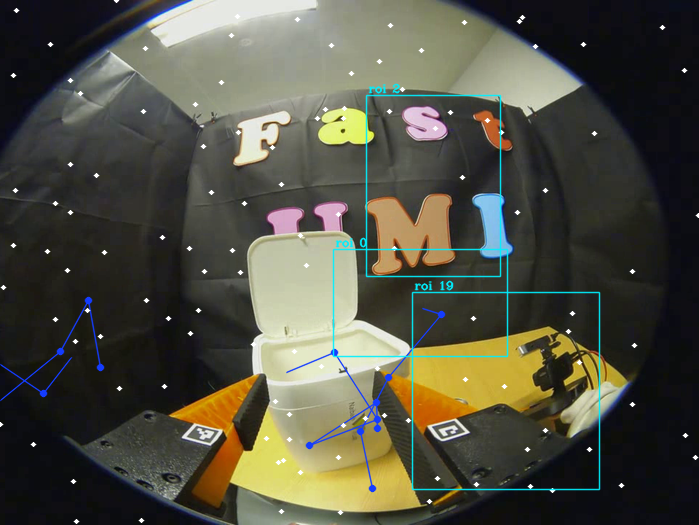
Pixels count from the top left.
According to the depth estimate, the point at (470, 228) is 78.7 centimetres from the camera.
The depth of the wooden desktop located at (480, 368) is 53.1 centimetres.
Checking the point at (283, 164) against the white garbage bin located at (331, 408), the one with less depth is the white garbage bin located at (331, 408).
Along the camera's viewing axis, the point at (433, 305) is 81.1 centimetres out.
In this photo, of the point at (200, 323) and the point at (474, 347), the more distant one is the point at (200, 323).
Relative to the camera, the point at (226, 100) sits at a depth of 83.6 centimetres.
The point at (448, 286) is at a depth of 80.7 centimetres.
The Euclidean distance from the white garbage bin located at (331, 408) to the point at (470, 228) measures 81.8 centimetres.
